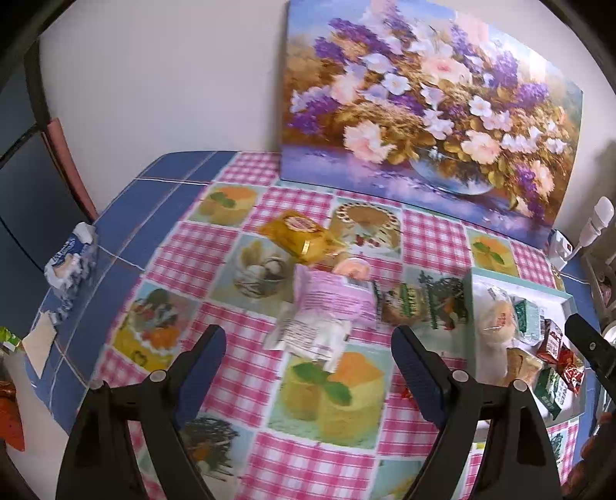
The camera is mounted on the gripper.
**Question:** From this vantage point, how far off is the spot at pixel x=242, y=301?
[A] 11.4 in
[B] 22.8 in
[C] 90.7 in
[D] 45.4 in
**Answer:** A

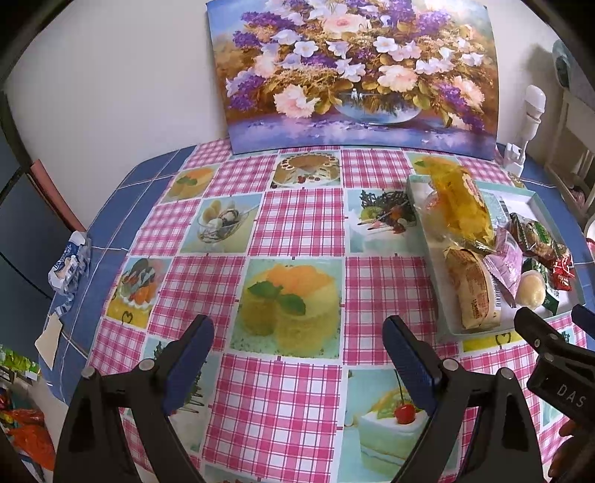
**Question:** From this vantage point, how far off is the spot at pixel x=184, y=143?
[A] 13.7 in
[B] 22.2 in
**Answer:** B

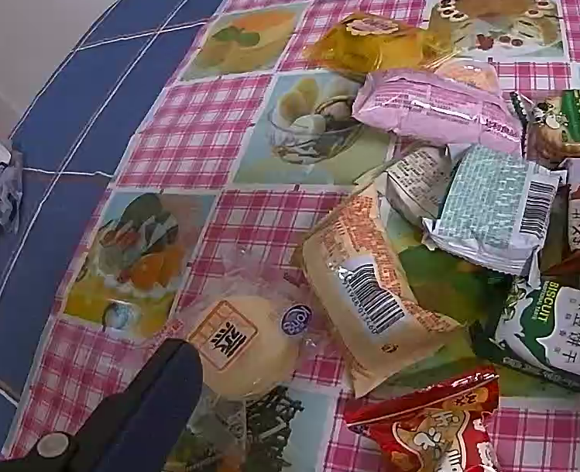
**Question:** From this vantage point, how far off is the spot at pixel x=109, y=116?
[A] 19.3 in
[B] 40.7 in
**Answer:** A

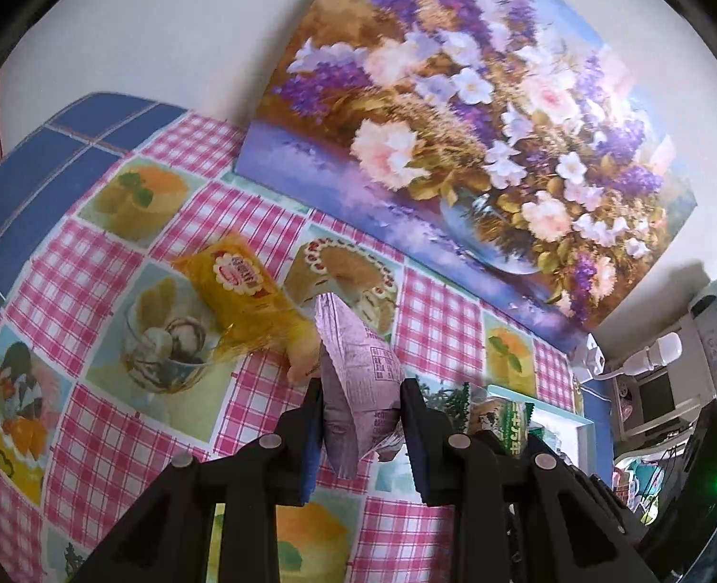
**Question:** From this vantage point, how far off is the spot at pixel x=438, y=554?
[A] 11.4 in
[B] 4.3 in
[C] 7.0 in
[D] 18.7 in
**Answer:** C

